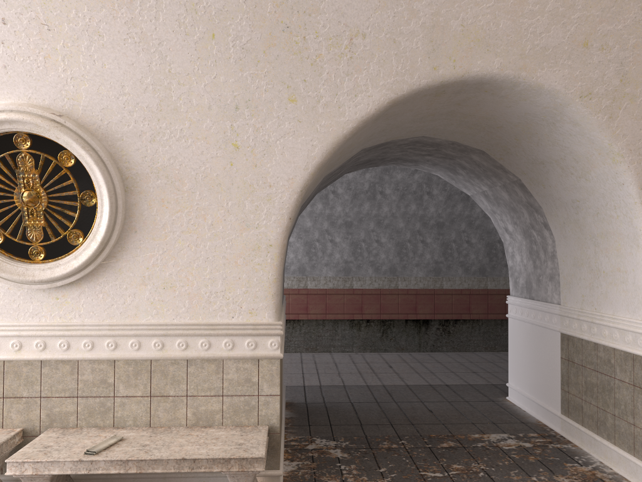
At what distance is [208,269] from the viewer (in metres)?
3.90

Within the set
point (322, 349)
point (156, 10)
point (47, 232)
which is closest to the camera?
point (156, 10)

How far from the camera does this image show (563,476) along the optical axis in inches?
170

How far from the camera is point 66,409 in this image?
3.85 meters

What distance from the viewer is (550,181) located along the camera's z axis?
4907mm

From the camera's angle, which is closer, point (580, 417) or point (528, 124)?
point (528, 124)

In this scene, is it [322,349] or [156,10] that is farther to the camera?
[322,349]

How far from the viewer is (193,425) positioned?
3.90 metres

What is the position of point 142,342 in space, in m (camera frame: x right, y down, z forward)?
(-1.25, 0.71, 3.89)

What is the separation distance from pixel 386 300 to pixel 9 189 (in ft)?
30.7

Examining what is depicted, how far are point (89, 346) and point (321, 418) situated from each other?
2749mm

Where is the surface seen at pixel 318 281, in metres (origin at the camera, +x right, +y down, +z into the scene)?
(-0.05, 0.88, 12.14)

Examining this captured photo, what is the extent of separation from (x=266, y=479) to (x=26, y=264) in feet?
7.29

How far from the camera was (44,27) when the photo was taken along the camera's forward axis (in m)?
3.26

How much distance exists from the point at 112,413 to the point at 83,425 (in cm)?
21

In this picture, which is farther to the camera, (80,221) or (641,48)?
(80,221)

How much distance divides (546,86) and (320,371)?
5.59 m

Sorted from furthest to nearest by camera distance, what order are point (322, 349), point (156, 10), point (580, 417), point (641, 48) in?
point (322, 349), point (580, 417), point (641, 48), point (156, 10)

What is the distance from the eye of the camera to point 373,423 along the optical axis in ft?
18.5

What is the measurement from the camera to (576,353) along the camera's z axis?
5.08 metres

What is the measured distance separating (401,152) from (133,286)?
11.3ft

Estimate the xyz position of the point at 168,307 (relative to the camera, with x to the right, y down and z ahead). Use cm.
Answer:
(-107, 46, 391)

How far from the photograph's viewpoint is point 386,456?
15.5ft
